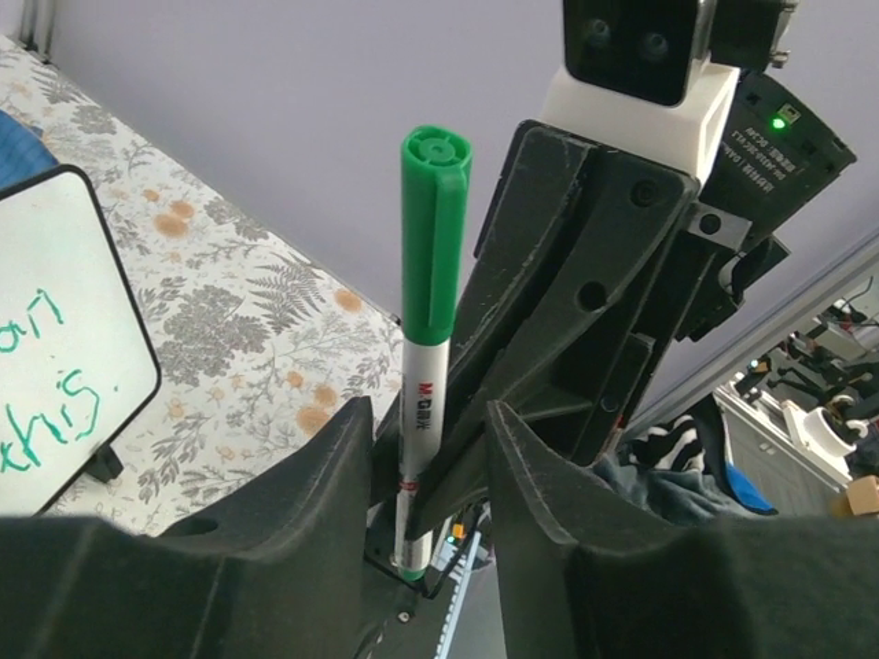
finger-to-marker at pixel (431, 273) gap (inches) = 1.9
